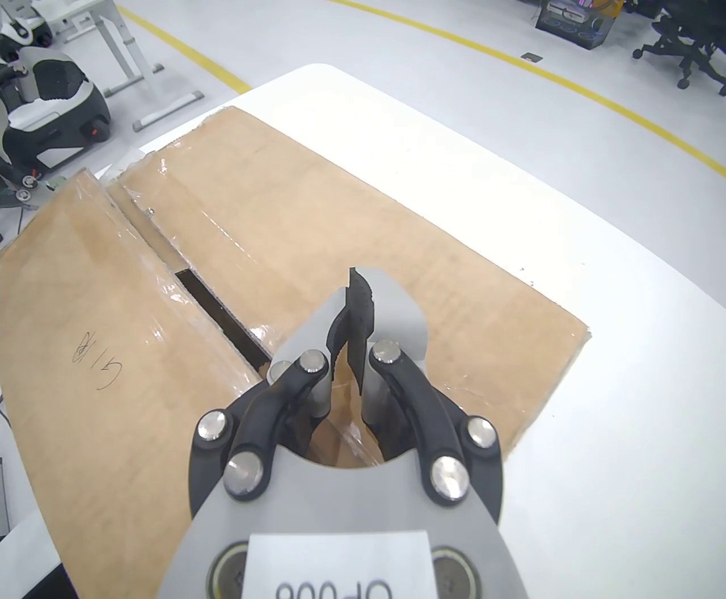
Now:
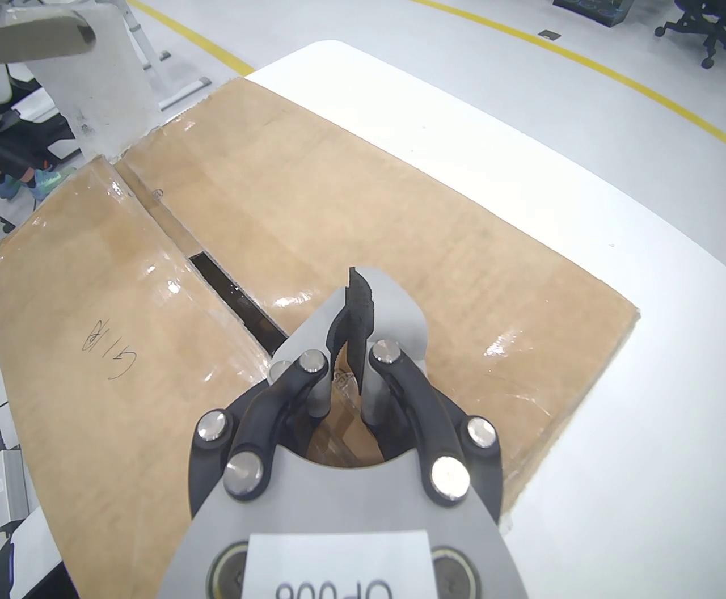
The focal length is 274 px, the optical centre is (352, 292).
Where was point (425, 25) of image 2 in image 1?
[413, 47]
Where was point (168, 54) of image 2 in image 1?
[161, 67]
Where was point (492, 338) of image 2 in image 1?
[461, 354]
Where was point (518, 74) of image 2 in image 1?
[502, 95]
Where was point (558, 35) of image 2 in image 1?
[540, 57]
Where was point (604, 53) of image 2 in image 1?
[584, 75]
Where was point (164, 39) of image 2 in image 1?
[157, 52]
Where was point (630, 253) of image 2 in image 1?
[601, 270]
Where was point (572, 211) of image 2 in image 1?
[546, 230]
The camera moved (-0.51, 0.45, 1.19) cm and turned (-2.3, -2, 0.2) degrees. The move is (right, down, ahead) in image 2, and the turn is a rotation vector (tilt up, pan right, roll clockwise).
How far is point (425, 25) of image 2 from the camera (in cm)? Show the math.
Match in image 1: (413, 47)
Lens distortion: too large to triangulate
Depth by eye ≈ 169.5 cm
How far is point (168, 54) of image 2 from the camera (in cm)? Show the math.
Match in image 1: (161, 67)
Lens distortion: too large to triangulate
Depth by eye ≈ 191.1 cm
